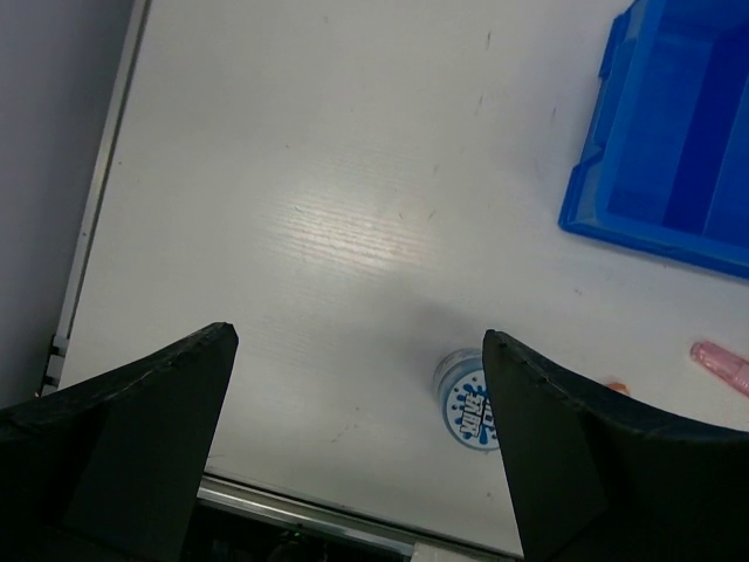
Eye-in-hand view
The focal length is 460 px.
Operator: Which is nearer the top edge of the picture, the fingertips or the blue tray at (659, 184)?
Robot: the blue tray at (659, 184)
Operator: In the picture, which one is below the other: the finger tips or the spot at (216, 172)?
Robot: the finger tips
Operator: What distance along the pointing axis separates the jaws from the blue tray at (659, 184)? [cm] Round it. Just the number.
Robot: 23
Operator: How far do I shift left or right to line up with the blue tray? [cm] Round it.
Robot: 25 to the right
